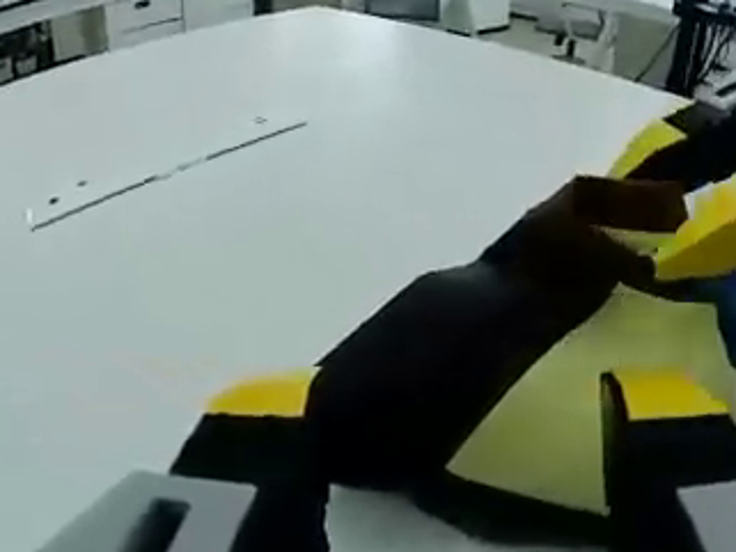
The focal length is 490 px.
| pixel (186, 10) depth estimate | 188.8 cm |
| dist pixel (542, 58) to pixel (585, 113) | 24.6 cm |
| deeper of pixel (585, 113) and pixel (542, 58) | pixel (542, 58) |
